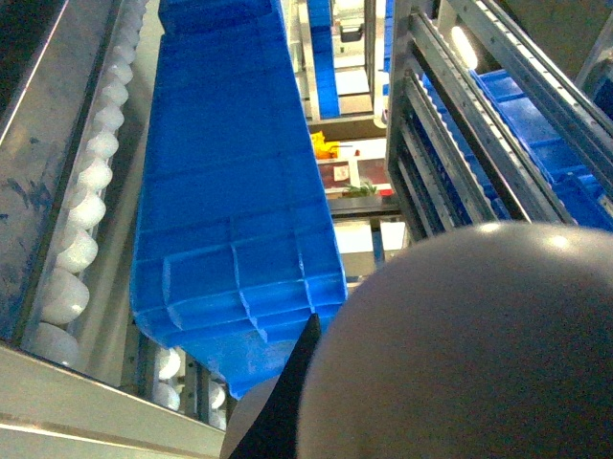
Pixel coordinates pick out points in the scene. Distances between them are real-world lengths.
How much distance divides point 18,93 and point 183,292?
0.499 ft

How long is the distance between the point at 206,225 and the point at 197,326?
0.080 meters

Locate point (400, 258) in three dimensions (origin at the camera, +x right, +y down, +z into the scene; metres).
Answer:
(0.017, 0.004, 0.076)

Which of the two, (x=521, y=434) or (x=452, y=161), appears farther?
(x=452, y=161)

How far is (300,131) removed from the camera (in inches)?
14.33

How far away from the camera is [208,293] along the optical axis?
0.276 meters

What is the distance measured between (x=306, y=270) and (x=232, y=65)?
0.980ft

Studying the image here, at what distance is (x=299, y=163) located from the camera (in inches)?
13.28

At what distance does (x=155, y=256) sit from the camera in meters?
0.296

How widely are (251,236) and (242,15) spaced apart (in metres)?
0.372

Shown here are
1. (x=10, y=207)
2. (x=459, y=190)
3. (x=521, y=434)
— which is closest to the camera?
(x=521, y=434)

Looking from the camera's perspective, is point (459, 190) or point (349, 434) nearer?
point (349, 434)

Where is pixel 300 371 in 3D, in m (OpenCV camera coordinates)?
(-0.004, 0.035, 0.100)

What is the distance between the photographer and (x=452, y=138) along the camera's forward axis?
100.6 centimetres

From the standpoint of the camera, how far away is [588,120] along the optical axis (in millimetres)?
488

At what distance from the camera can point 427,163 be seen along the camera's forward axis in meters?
1.206

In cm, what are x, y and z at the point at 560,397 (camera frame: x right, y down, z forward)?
(3.3, 2.1, 5.1)

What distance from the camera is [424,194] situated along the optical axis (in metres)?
1.318

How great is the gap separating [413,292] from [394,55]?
4.011ft

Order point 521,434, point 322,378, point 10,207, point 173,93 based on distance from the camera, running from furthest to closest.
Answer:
point 173,93 → point 10,207 → point 322,378 → point 521,434

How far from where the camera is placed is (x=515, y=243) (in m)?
0.067

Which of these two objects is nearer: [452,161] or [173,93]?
[173,93]

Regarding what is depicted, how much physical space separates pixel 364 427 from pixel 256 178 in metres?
0.289
